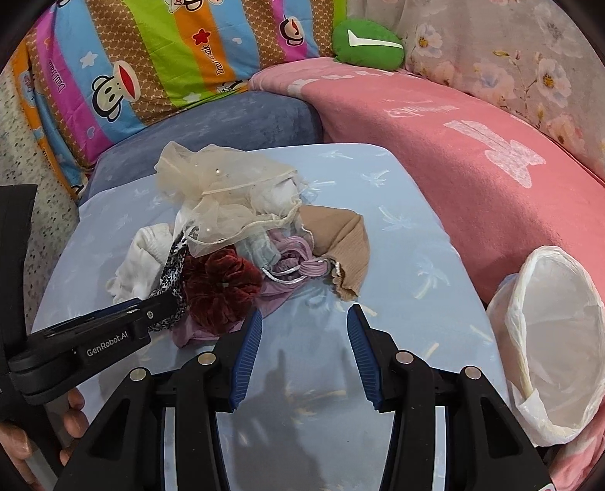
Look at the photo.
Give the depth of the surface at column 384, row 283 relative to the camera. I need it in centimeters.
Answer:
21.5 cm
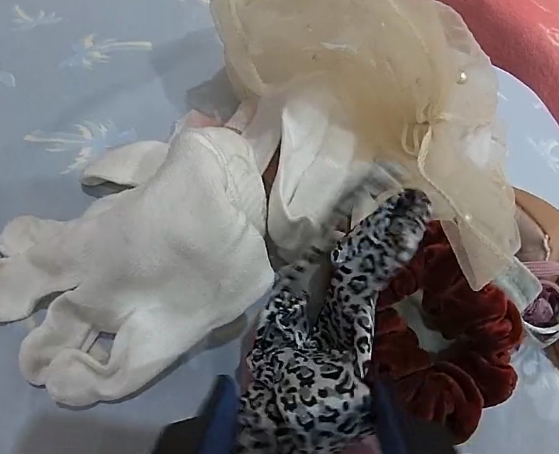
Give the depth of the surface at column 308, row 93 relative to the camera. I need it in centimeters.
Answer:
16.7 cm
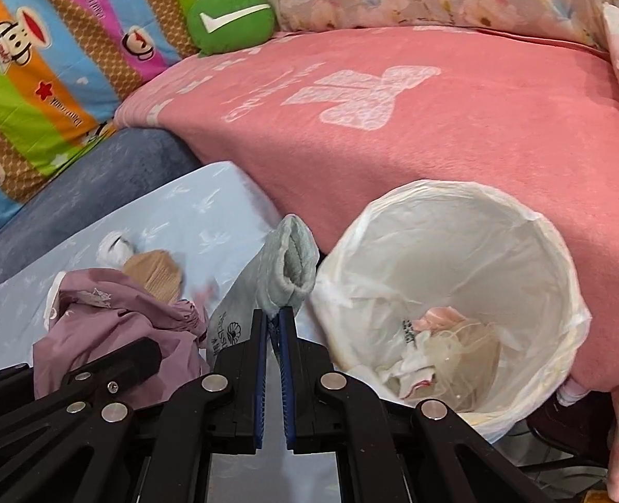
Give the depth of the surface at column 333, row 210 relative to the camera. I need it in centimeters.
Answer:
49.0 cm
